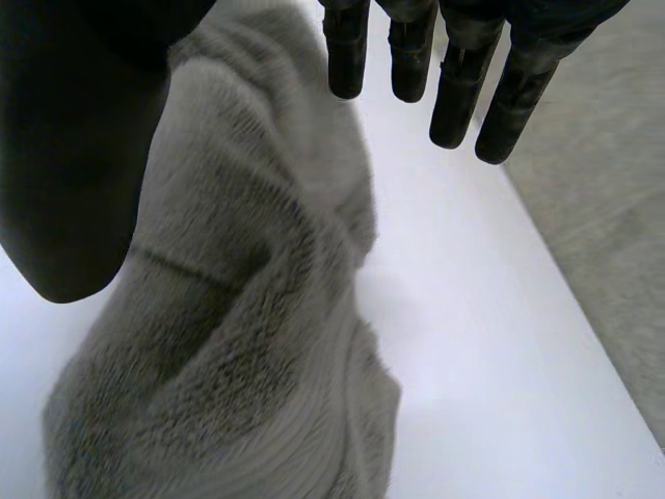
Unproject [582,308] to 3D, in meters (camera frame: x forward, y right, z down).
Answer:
(0.578, 0.361, 0.089)

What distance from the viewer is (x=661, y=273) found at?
51.5 cm

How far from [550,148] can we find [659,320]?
286 mm

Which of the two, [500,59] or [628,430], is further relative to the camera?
[500,59]

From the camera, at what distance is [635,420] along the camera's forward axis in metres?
0.498

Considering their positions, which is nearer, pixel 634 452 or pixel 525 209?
pixel 634 452

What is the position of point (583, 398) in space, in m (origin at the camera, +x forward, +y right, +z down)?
(0.454, 0.285, 0.171)

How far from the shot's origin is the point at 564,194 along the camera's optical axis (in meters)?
0.613

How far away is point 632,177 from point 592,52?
20.1 cm

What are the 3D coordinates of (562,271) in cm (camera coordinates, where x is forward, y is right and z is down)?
(60.3, 34.7, 3.8)

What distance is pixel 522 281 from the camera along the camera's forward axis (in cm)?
50.6

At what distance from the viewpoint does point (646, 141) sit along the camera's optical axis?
539 millimetres

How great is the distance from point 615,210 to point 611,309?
136 millimetres

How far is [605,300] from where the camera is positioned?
560mm

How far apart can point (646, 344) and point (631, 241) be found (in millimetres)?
134

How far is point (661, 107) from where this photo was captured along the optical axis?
0.530m

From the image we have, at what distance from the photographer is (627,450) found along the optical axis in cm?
45.4

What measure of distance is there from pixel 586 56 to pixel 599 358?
43.7cm

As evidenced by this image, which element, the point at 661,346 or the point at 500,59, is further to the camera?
the point at 500,59

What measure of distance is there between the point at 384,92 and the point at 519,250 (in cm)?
28.2

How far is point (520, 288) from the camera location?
0.492 metres
